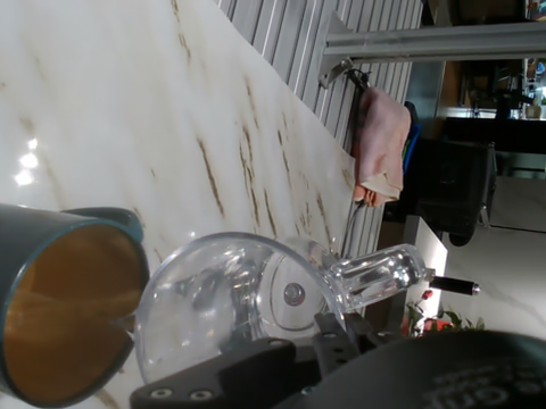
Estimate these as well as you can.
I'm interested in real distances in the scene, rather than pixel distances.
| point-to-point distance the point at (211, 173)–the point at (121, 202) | 11.9 centimeters |
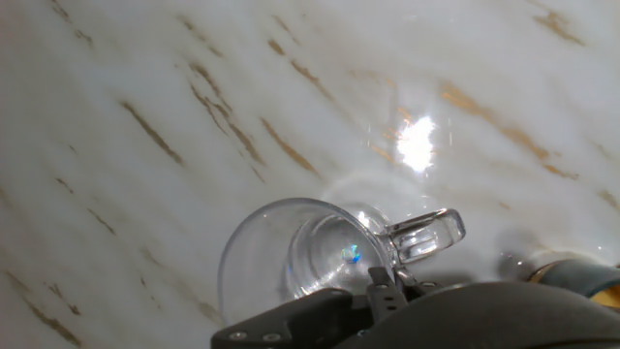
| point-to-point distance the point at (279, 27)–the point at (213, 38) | 6.3 centimeters |
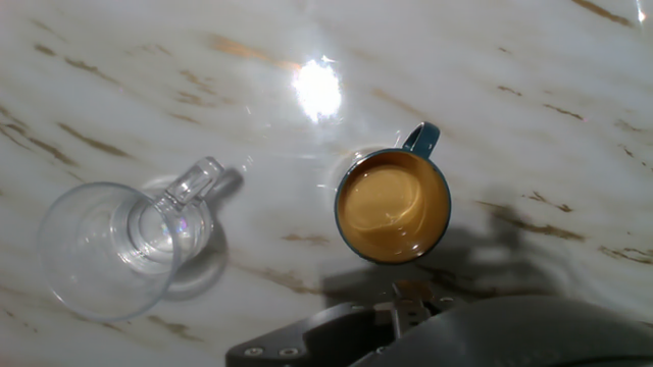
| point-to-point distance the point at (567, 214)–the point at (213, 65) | 35.1 centimeters |
